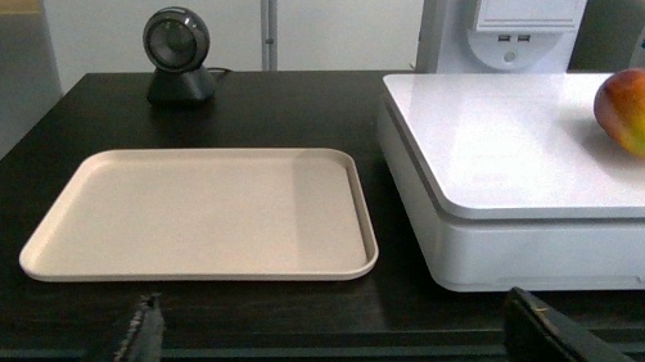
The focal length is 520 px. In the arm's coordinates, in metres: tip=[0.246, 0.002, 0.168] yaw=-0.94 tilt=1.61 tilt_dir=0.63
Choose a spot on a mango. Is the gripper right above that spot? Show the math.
Mango: at (639, 112)
Where the gripper would land: below the picture
Offset right in the picture ≈ 0.262 m
Offset up in the picture ≈ 0.294 m
Picture right, in the arm's axes = (cos(yaw), sin(yaw)) = (cos(-0.94), sin(-0.94)) = (0.590, -0.808)
Picture up, in the arm's axes = (-sin(yaw), cos(yaw)) = (0.808, 0.590)
Move = offset right * picture right + offset up * picture up = 0.262 * (0.590, -0.808) + 0.294 * (0.808, 0.590) = (0.392, -0.038) m
New position = tip + move = (0.246, 0.002) + (0.392, -0.038) = (0.638, -0.036) m
Distance to move = sqrt(0.392^2 + (-0.038)^2) = 0.394 m
Lined up (within 0.02 m)? 0.394 >= 0.02, so no
